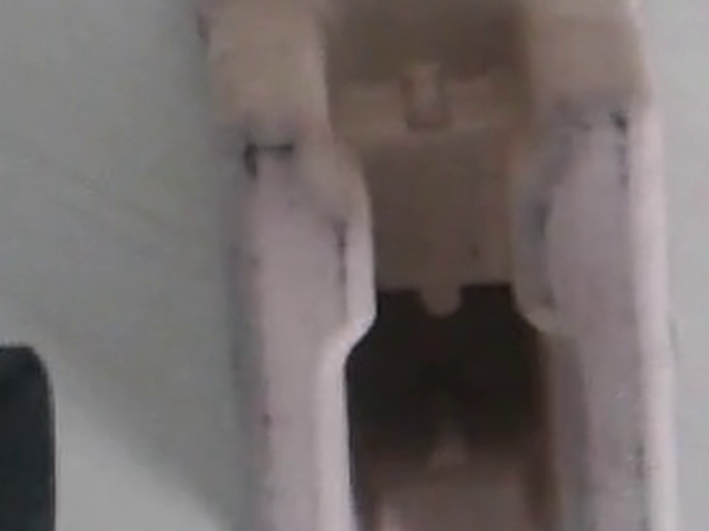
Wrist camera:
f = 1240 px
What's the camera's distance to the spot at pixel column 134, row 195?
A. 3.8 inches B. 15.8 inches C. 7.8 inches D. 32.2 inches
C. 7.8 inches
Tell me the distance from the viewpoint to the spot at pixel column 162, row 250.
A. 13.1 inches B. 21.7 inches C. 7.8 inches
C. 7.8 inches
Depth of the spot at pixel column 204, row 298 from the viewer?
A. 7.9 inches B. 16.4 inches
A. 7.9 inches
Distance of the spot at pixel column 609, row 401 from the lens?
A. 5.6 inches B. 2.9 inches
A. 5.6 inches
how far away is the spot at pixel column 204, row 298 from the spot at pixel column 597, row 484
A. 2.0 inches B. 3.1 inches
B. 3.1 inches
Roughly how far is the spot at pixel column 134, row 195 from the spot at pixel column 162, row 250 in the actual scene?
0.4 inches
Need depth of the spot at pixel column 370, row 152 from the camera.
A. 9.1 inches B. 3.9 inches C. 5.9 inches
C. 5.9 inches
